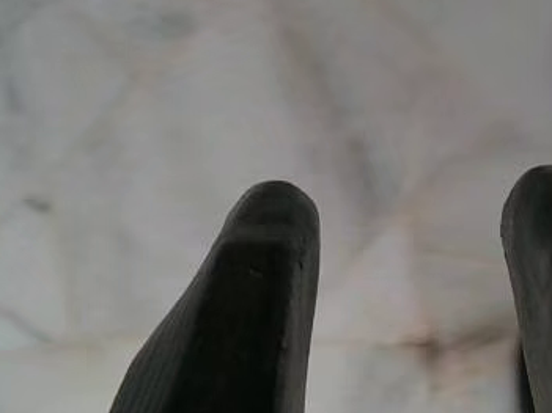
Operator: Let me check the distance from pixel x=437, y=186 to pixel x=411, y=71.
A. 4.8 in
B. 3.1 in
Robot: A. 4.8 in
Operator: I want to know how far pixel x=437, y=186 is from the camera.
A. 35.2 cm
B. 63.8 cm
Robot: B. 63.8 cm
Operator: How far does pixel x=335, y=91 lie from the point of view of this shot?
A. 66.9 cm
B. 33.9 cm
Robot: A. 66.9 cm
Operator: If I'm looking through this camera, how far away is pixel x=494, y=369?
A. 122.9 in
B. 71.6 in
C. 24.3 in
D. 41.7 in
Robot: C. 24.3 in
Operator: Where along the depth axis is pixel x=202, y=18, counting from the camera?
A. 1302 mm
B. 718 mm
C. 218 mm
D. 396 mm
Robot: B. 718 mm
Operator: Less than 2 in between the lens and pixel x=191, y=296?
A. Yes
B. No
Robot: B. No
